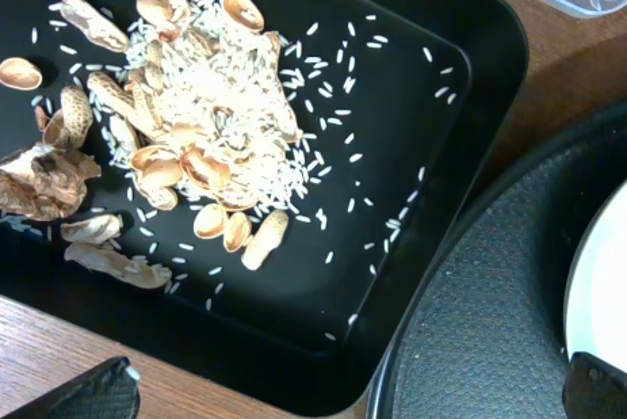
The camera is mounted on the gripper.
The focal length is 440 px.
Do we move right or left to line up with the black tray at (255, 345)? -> Left
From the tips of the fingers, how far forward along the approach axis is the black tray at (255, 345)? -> 0.099 meters
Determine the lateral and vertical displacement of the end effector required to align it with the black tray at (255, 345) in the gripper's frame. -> 0.049 meters left, then 0.078 meters down
